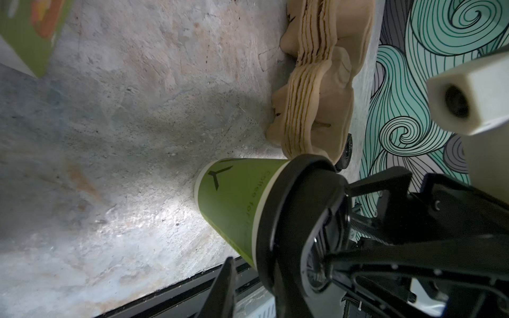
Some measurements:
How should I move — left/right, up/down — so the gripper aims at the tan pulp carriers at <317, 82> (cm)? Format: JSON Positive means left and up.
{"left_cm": -6.6, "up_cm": 7.6}
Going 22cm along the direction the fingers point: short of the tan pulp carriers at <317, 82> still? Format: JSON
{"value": false}
